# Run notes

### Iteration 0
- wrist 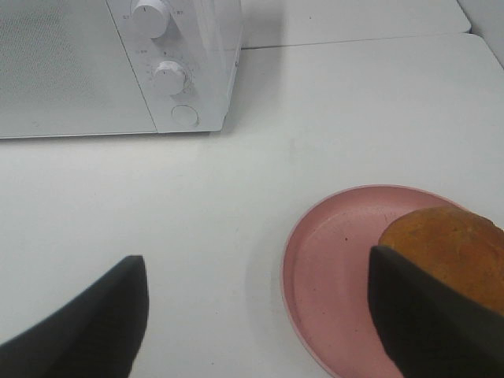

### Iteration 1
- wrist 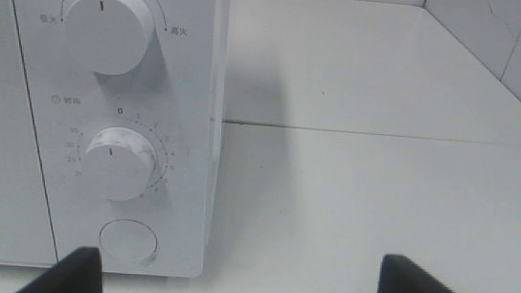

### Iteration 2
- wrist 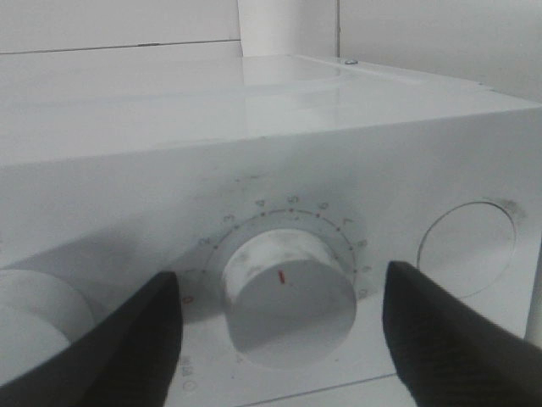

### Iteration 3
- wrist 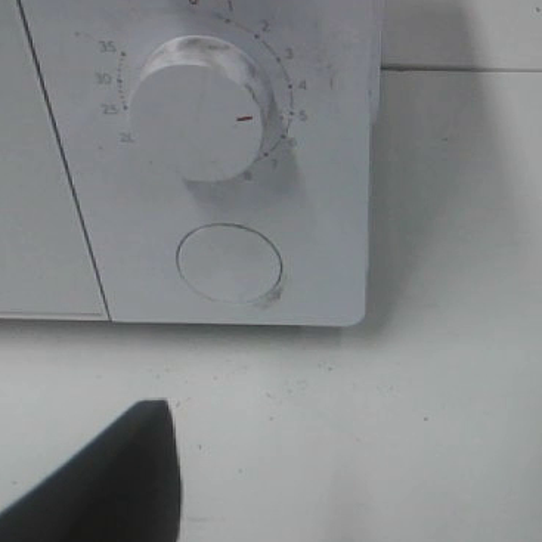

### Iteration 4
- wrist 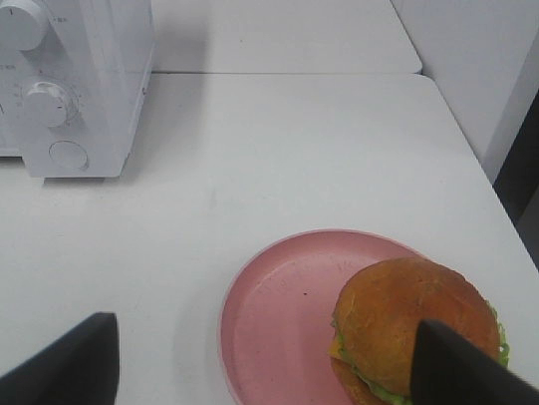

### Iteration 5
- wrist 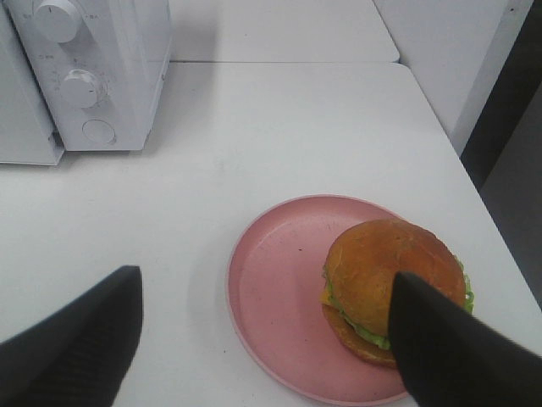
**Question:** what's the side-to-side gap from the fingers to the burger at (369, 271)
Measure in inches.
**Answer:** 2.9 inches to the right

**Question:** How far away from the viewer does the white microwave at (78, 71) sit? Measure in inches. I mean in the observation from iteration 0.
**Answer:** 18.9 inches

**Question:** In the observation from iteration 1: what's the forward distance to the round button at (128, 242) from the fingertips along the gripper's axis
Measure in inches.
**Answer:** 6.3 inches

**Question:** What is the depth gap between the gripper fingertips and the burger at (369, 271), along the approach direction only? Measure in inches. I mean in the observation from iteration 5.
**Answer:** 6.3 inches

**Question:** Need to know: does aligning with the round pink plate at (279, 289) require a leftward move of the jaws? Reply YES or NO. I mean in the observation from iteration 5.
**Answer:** NO

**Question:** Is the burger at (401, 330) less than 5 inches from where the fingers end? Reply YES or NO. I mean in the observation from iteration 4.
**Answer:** NO

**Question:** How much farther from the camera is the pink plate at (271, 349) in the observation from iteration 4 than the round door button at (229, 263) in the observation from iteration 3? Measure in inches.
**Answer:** 5.5 inches

